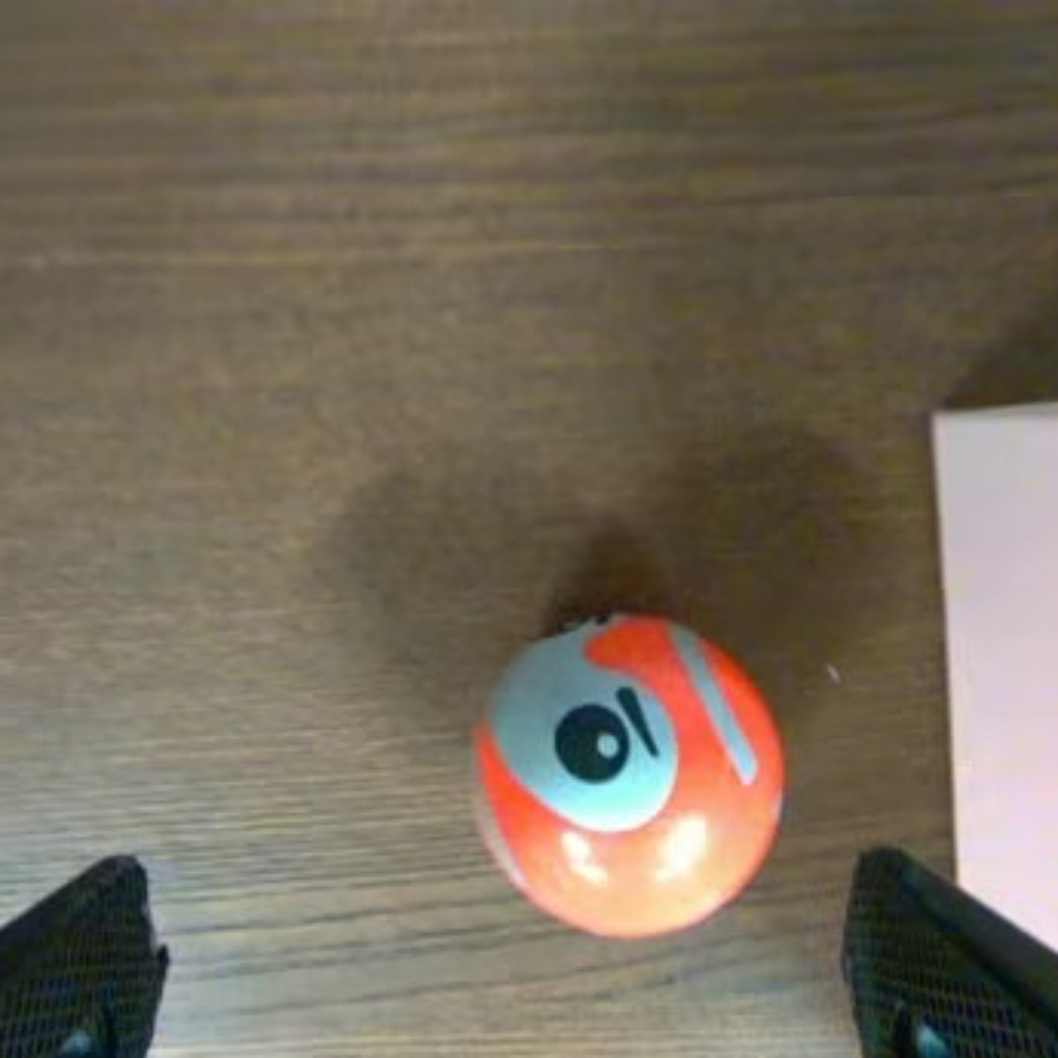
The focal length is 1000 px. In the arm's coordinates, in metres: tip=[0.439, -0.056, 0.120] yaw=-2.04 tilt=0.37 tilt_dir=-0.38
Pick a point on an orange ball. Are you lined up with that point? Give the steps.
Orange ball: at (627, 746)
Spot straight below the gripper: (525, 706)
Error right in the image ≈ 0.017 m
Error up in the image ≈ -0.005 m
Image right, in the arm's axes = (cos(yaw), sin(yaw)) = (cos(-2.04), sin(-2.04)) = (-0.452, -0.892)
Image up, in the arm's axes = (-sin(yaw), cos(yaw)) = (0.892, -0.452)
Move = error right · image right + error up · image up = 0.017 · (-0.452, -0.892) + (-0.005) · (0.892, -0.452) = (-0.012, -0.013) m
Target = tip + move = (0.439, -0.056) + (-0.012, -0.013) = (0.427, -0.069) m
Length of the move = √((-0.012)² + (-0.013)²) = 0.018 m
Lined up (within 0.02 m)? 0.018 < 0.02, so yes
